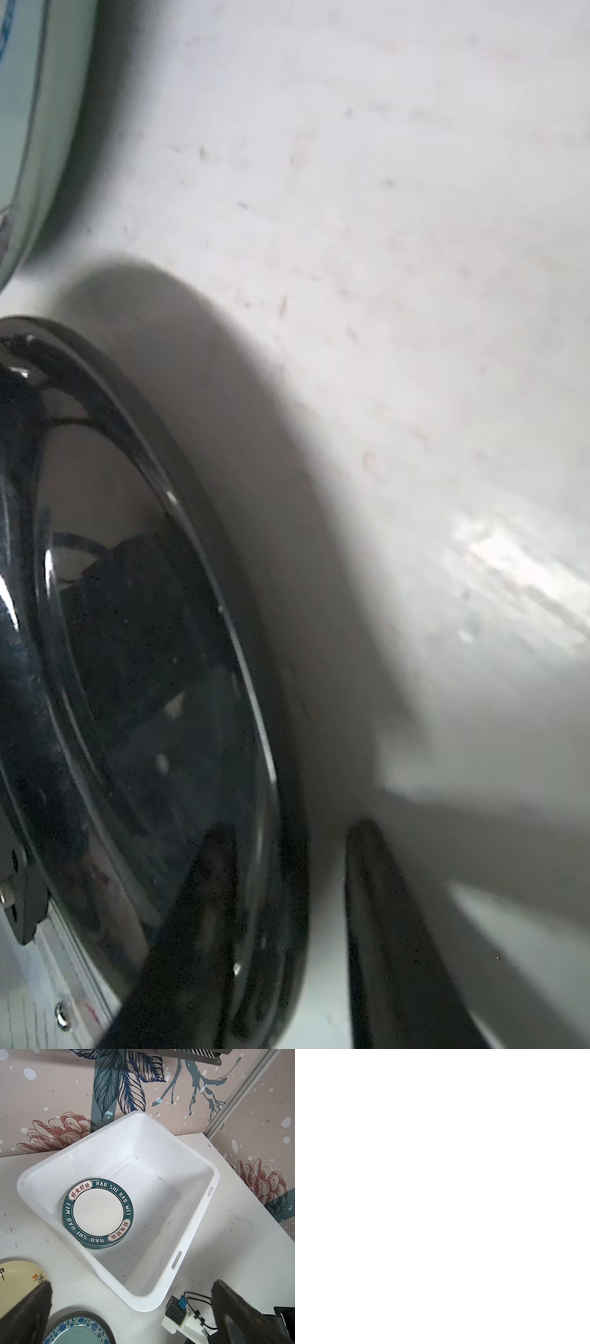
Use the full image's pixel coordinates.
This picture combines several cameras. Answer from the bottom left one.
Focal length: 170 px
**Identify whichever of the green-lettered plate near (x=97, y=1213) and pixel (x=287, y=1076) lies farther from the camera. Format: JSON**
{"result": "pixel (x=287, y=1076)"}

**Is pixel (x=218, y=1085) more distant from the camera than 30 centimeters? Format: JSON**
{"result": true}

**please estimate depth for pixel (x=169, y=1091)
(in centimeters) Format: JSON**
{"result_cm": 60}

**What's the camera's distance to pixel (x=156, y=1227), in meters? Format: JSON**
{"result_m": 0.50}

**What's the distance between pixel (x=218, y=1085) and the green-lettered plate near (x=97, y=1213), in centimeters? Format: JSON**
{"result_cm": 68}

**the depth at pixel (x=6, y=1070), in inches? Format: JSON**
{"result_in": 12}

